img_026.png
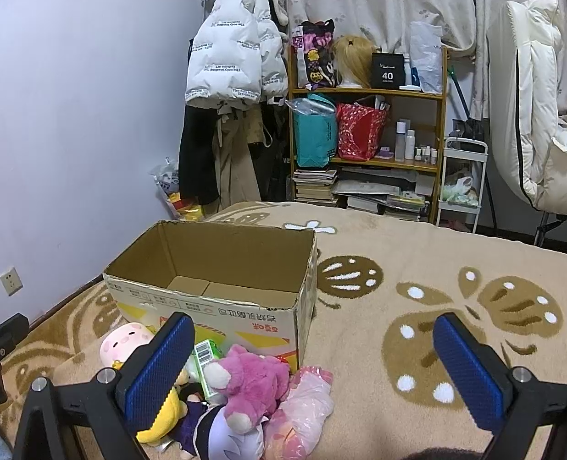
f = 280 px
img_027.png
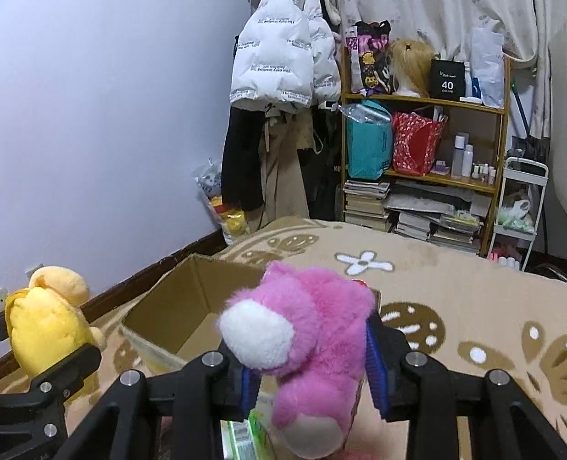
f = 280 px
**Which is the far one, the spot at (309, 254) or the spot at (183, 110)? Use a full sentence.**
In terms of distance to the camera, between the spot at (309, 254) and the spot at (183, 110) the larger belongs to the spot at (183, 110).

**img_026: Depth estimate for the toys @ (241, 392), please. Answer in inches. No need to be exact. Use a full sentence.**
The z-distance from the camera to the toys @ (241, 392) is 8 inches.

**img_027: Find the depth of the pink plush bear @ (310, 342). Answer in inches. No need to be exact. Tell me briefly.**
The pink plush bear @ (310, 342) sits 3 inches from the camera.

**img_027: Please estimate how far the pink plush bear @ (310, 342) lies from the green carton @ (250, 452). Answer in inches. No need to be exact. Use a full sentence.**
In the real scene, the pink plush bear @ (310, 342) and the green carton @ (250, 452) are separated by 7 inches, point to point.

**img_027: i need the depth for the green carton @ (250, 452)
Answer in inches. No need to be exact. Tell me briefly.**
The green carton @ (250, 452) sits 7 inches from the camera.

